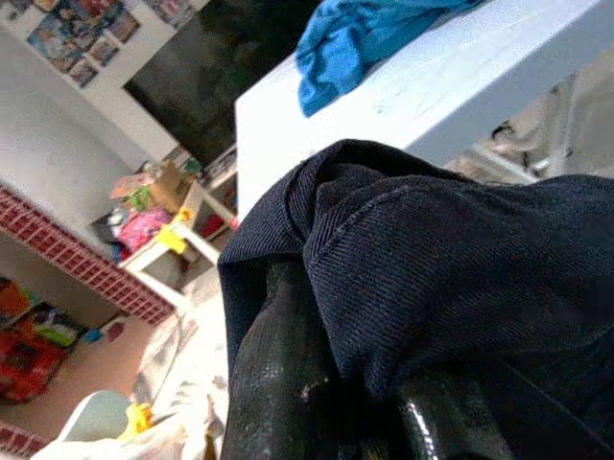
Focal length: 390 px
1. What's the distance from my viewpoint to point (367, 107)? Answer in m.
about 0.465 m
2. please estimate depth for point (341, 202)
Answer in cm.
about 6.6 cm
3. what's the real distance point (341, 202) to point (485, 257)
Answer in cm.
about 2.5 cm
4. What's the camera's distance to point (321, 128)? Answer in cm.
about 51.3 cm
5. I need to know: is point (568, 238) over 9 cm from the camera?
no
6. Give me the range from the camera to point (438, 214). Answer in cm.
about 6.3 cm
